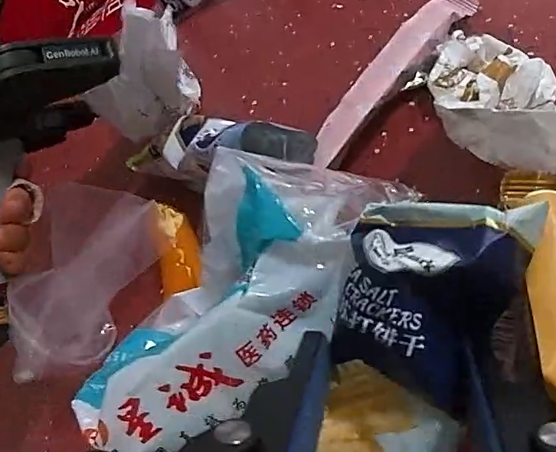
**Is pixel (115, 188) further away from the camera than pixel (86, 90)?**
yes

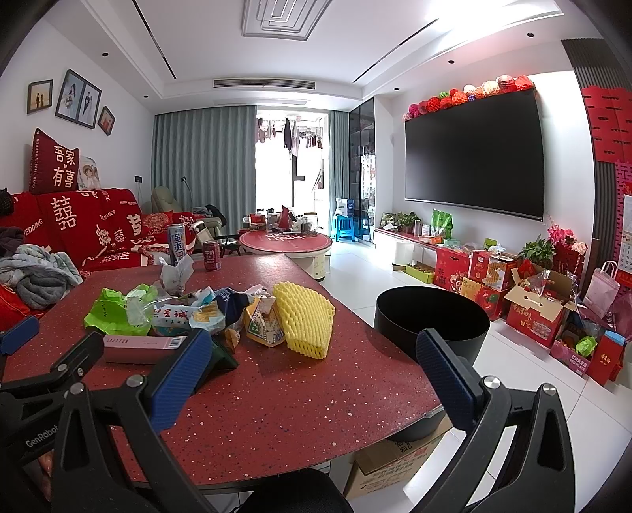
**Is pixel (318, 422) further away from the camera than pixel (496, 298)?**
no

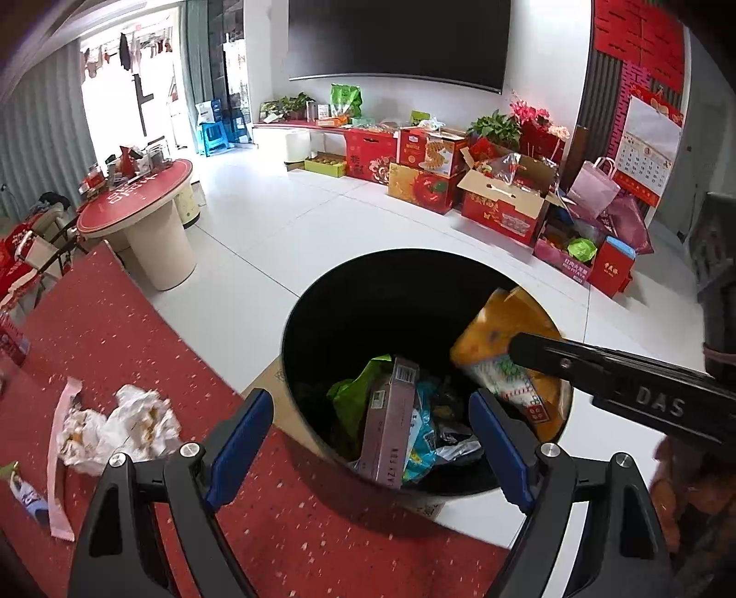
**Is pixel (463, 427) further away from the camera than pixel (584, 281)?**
no

